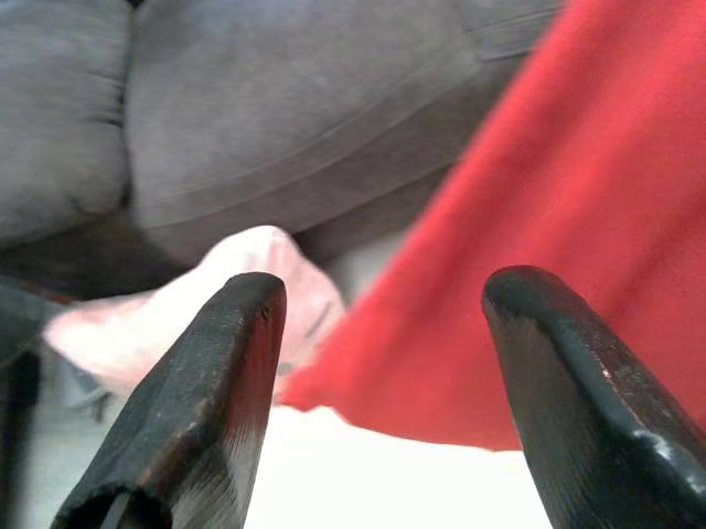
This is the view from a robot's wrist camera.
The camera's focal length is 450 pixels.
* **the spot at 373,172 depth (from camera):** 63.8 centimetres
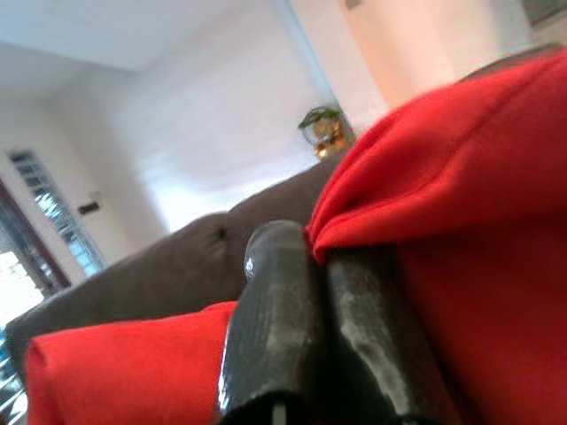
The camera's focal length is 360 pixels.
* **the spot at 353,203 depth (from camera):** 7.1 centimetres
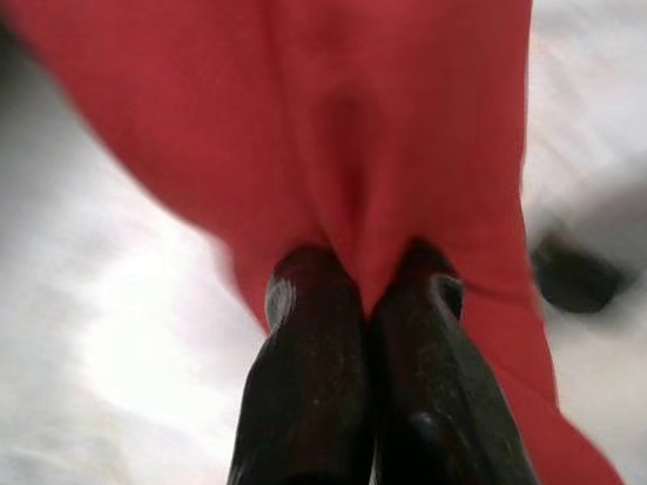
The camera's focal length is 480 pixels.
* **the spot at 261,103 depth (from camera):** 6.6 centimetres
